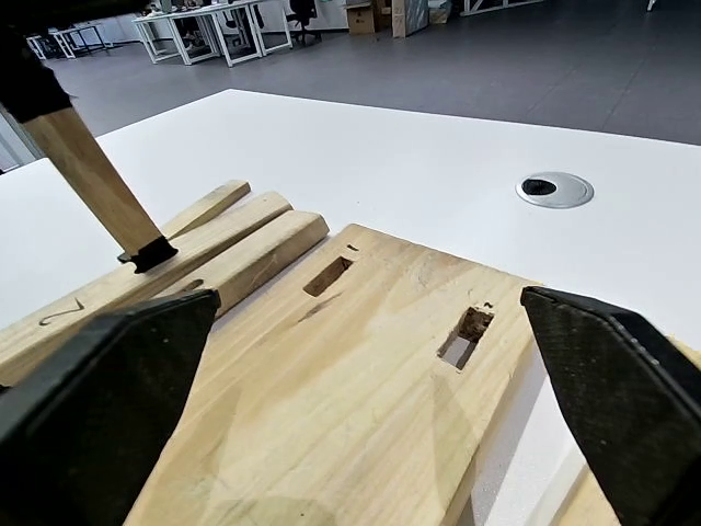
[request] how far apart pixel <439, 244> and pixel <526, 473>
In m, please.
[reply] Somewhere around 0.158 m.
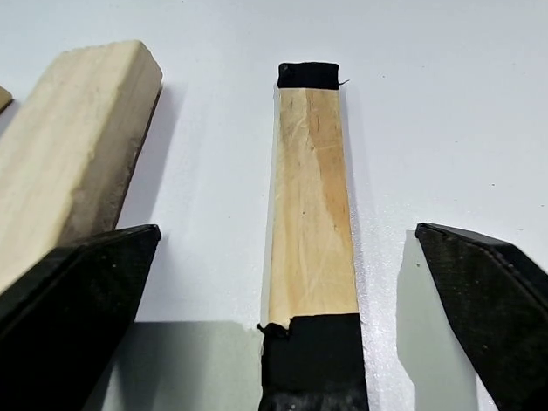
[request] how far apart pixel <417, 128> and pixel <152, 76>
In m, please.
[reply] Somewhere around 0.132 m.
